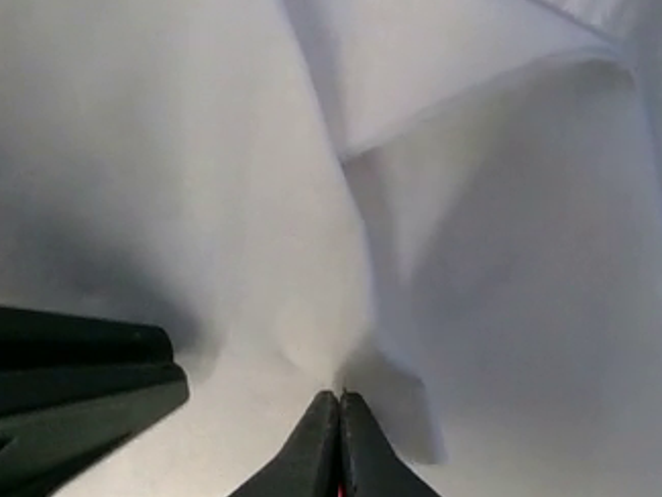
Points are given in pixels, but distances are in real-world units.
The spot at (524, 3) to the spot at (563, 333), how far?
5 centimeters
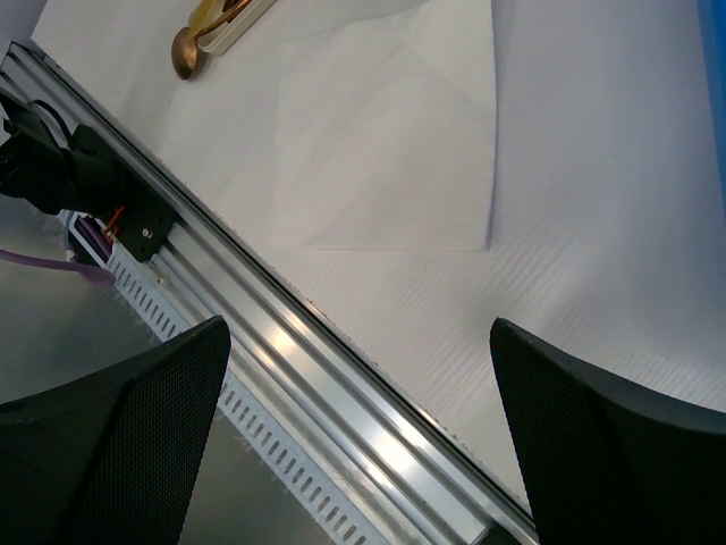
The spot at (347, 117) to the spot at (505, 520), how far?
34 centimeters
